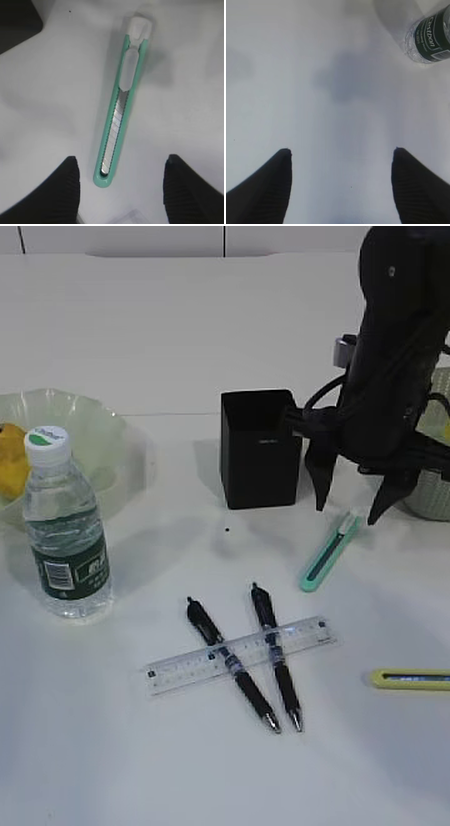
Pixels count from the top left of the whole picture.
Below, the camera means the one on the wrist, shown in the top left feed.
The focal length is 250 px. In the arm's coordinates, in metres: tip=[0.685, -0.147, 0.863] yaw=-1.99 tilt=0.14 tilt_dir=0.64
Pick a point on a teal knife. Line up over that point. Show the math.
Teal knife: at (120, 105)
Where the gripper would land: (128, 115)
Offset right in the image ≈ -0.006 m
Offset up in the image ≈ 0.008 m
Image right, in the arm's axes = (cos(yaw), sin(yaw)) = (cos(-1.99), sin(-1.99)) = (-0.407, -0.913)
Image up, in the arm's axes = (-sin(yaw), cos(yaw)) = (0.913, -0.407)
Move = offset right × image right + offset up × image up = -0.006 × (-0.407, -0.913) + 0.008 × (0.913, -0.407) = (0.010, 0.002) m
Target = tip + move = (0.685, -0.147) + (0.010, 0.002) = (0.695, -0.145) m
Length of the move = √(0.010² + 0.002²) = 0.010 m
Lined up before the move (within 0.02 m)? 0.010 < 0.02, so yes
